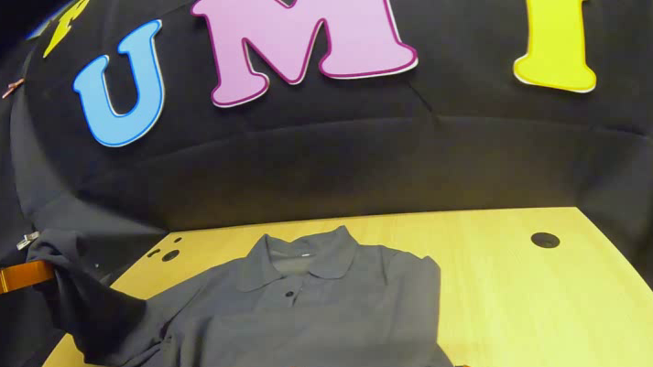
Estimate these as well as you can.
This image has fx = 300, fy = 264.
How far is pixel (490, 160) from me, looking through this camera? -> 474 millimetres
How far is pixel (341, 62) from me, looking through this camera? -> 436 millimetres
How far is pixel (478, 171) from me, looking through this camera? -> 493 millimetres
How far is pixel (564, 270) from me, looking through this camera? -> 294 millimetres
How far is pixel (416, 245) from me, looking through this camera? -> 460 millimetres
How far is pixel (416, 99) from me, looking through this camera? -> 448 millimetres
